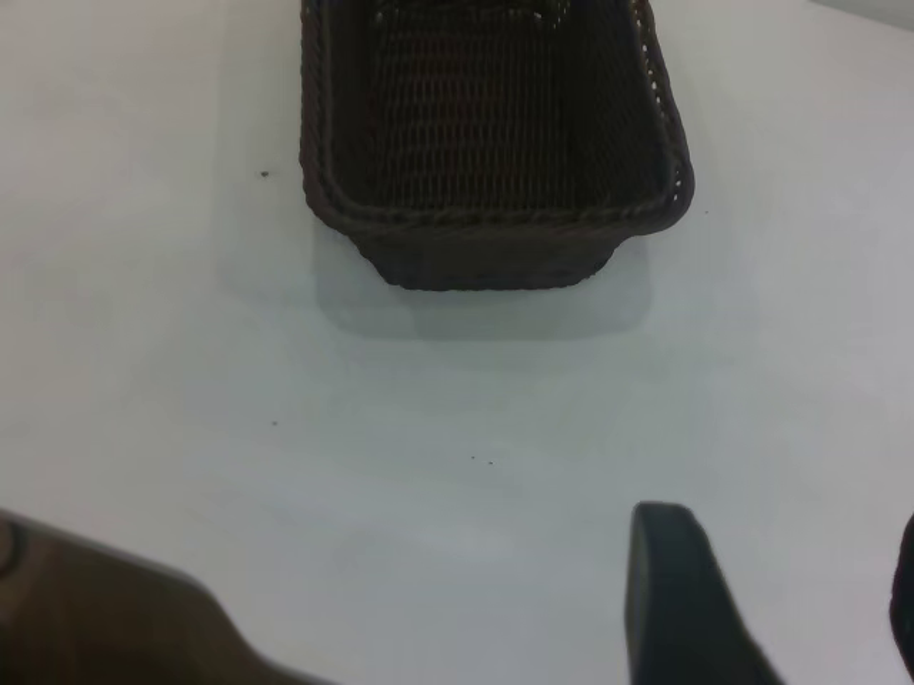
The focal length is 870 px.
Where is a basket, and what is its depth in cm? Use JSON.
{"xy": [490, 141], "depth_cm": 56.1}
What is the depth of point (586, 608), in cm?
42.3
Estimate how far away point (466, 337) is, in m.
0.495
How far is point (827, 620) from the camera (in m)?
0.432
